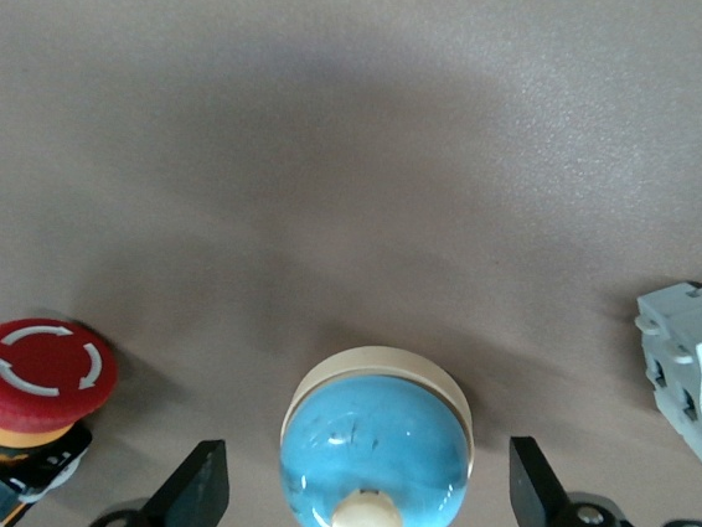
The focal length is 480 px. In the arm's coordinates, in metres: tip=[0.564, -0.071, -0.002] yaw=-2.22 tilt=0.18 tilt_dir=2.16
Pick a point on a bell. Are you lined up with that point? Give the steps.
Bell: pixel (373, 469)
Spot straight below the gripper: (368, 446)
Error right in the image ≈ 0.006 m
Error up in the image ≈ 0.017 m, ignoring height (the point only appears below the landing spot because of the viewpoint)
Image right, in the arm's axes = (cos(yaw), sin(yaw)) = (cos(-2.22), sin(-2.22)) = (-0.605, -0.797)
Image up, in the arm's axes = (-sin(yaw), cos(yaw)) = (0.797, -0.605)
Move = error right × image right + error up × image up = 0.006 × (-0.605, -0.797) + 0.017 × (0.797, -0.605) = (0.010, -0.015) m
New position = tip + move = (0.564, -0.071) + (0.010, -0.015) = (0.574, -0.086) m
Length of the move = √(0.010² + (-0.015)²) = 0.018 m
Lined up (within 0.02 m)? 0.018 < 0.02, so yes
